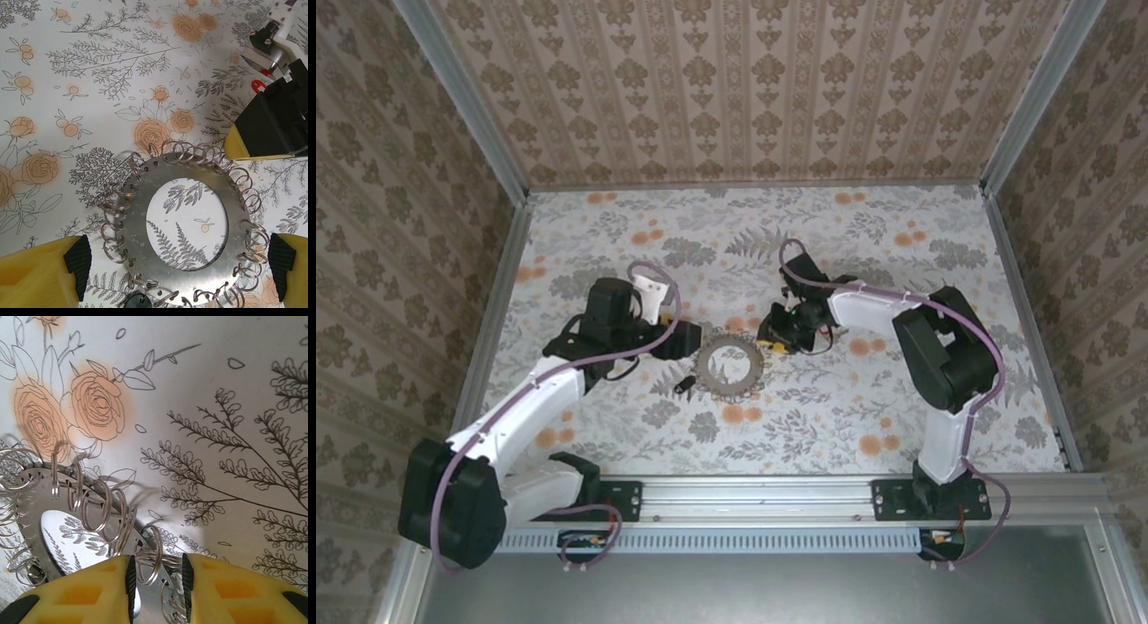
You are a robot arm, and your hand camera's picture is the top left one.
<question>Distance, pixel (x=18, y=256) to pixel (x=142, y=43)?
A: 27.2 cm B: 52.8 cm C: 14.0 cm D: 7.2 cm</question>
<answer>A</answer>
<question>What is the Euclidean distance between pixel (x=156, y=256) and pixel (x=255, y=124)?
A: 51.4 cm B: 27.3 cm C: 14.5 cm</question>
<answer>C</answer>
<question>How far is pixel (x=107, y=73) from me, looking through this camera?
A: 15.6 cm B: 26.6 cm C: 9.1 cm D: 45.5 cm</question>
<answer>B</answer>
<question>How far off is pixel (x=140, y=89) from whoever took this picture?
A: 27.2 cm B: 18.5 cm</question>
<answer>A</answer>
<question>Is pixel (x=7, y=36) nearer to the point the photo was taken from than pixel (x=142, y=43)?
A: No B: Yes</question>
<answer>B</answer>
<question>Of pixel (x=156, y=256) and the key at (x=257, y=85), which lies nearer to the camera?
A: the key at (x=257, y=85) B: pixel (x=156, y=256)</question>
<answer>B</answer>
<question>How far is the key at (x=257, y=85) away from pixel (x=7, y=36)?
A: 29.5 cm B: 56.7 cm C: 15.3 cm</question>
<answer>A</answer>
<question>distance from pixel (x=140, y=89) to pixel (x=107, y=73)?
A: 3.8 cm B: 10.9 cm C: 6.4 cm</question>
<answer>A</answer>
